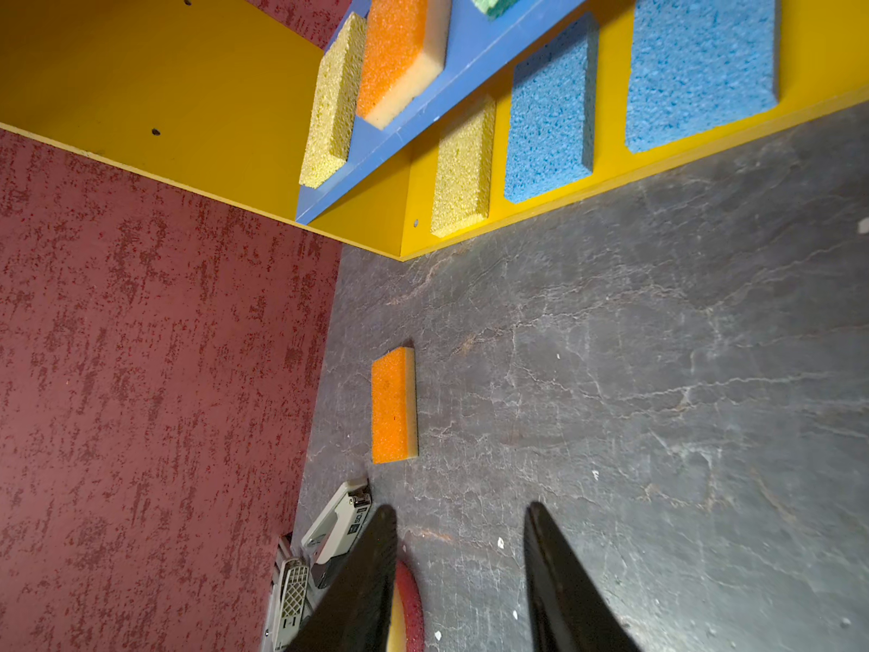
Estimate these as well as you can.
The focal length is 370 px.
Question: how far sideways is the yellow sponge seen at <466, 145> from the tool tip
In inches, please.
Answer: 0.4 in to the right, roughly.

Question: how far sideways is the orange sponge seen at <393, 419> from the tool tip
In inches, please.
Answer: 2.7 in to the left, roughly.

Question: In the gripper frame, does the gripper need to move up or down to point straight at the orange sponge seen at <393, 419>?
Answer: The gripper should go down.

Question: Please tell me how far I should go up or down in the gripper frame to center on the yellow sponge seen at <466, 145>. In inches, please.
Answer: The gripper should go 2.7 in up.

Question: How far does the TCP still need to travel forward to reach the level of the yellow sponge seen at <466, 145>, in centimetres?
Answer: That'd be 34.7 cm.

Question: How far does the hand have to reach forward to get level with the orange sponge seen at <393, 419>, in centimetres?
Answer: Still 25.9 cm.

